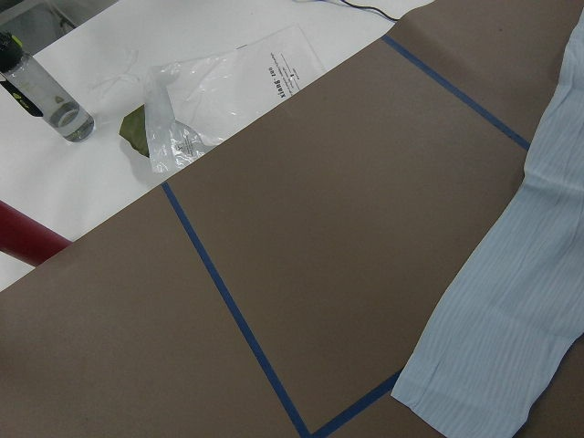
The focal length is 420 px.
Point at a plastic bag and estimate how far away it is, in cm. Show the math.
Position in the image: (199, 100)
Edges: (146, 130), (303, 35)
Size in the image = √((303 - 146)² + (130 - 35)²) = 184 px
True size ≈ 36.2 cm
Distance from the camera = focal length × true size / size in the image = 420 × 36.2 / 184 = 82.6 cm
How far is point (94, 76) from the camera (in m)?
0.941
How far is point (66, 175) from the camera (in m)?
0.819
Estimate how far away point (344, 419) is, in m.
0.425
